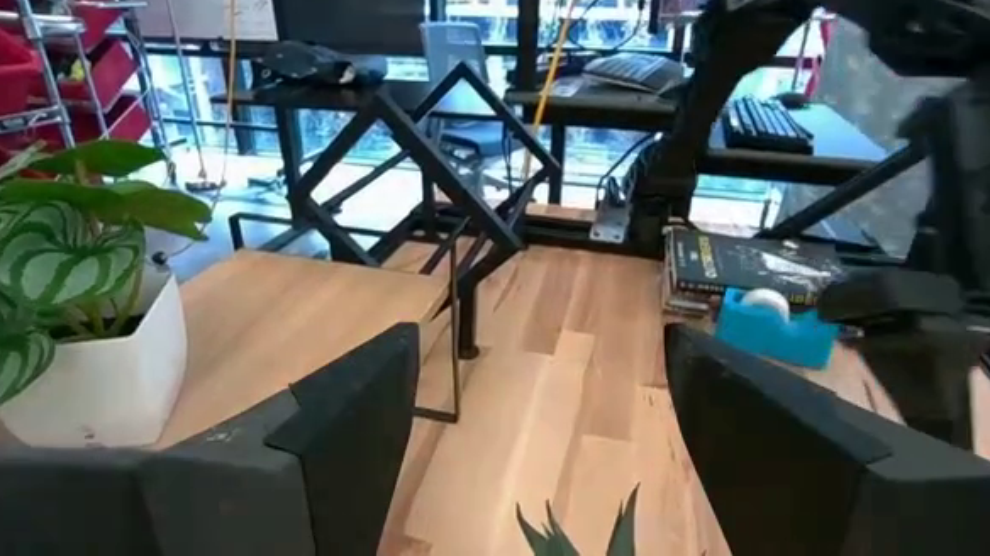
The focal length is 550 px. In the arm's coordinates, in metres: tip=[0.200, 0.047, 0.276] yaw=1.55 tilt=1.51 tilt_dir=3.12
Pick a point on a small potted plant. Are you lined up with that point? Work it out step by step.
Small potted plant: pixel (82, 346)
Going straight down, the gripper lands: below the image
Error right in the image ≈ -0.225 m
Error up in the image ≈ 0.144 m
Image right, in the arm's axes = (cos(yaw), sin(yaw)) = (cos(1.55), sin(1.55)) = (0.021, 1.000)
Image up, in the arm's axes = (-sin(yaw), cos(yaw)) = (-1.000, 0.021)
Move = error right × image right + error up × image up = -0.225 × (0.021, 1.000) + 0.144 × (-1.000, 0.021) = (-0.149, -0.222) m
New position = tip + move = (0.200, 0.047) + (-0.149, -0.222) = (0.051, -0.175) m
Distance to move = √((-0.149)² + (-0.222)²) = 0.267 m
Lined up (within 0.02 m)? 0.267 ≥ 0.02, so no
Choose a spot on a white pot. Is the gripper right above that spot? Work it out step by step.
White pot: pixel (97, 402)
Going straight down, the gripper lands: below the image
Error right in the image ≈ -0.223 m
Error up in the image ≈ 0.138 m
Image right, in the arm's axes = (cos(yaw), sin(yaw)) = (cos(1.55), sin(1.55)) = (0.021, 1.000)
Image up, in the arm's axes = (-sin(yaw), cos(yaw)) = (-1.000, 0.021)
Move = error right × image right + error up × image up = -0.223 × (0.021, 1.000) + 0.138 × (-1.000, 0.021) = (-0.143, -0.220) m
New position = tip + move = (0.200, 0.047) + (-0.143, -0.220) = (0.057, -0.173) m
Distance to move = √((-0.143)² + (-0.220)²) = 0.262 m
Lined up (within 0.02 m)? 0.262 ≥ 0.02, so no
